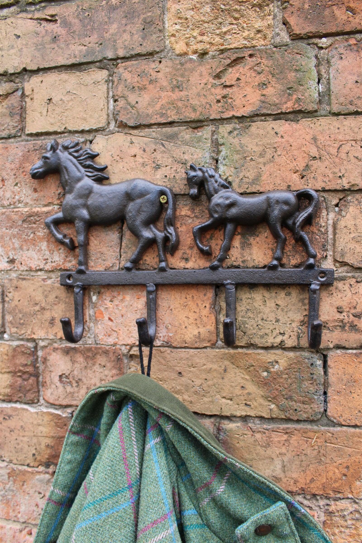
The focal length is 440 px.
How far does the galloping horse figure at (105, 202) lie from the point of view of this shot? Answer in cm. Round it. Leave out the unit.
49
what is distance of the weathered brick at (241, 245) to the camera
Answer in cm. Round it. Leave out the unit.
48
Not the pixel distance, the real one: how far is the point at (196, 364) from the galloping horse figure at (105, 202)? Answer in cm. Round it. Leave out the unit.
21
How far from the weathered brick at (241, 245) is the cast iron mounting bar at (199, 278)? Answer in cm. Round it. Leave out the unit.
6
